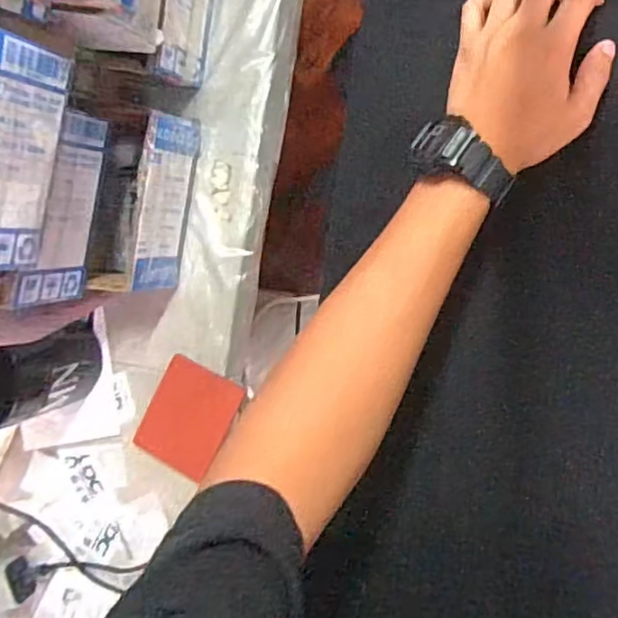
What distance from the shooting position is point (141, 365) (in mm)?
657

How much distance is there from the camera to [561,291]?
1.341 feet

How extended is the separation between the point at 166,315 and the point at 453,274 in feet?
1.176

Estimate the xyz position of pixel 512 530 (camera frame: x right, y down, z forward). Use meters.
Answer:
(0.144, 0.149, 0.427)

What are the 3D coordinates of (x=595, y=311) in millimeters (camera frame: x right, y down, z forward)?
(206, 3, 404)

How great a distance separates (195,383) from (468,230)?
361 millimetres

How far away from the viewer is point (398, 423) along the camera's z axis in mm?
416

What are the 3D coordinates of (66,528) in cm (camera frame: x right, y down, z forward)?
(-21.2, 19.4, 69.8)

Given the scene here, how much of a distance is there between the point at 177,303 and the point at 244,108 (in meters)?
0.198

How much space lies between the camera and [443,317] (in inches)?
16.34

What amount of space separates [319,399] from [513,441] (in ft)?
0.571

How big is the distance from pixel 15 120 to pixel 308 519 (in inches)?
12.19

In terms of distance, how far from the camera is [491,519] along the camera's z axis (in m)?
0.428

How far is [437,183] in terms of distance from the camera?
349 millimetres

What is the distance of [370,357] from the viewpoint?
0.338 m

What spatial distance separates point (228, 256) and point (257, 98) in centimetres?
15.3

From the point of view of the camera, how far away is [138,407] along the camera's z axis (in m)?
0.661

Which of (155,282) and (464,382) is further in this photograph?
(155,282)

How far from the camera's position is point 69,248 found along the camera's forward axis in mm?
542
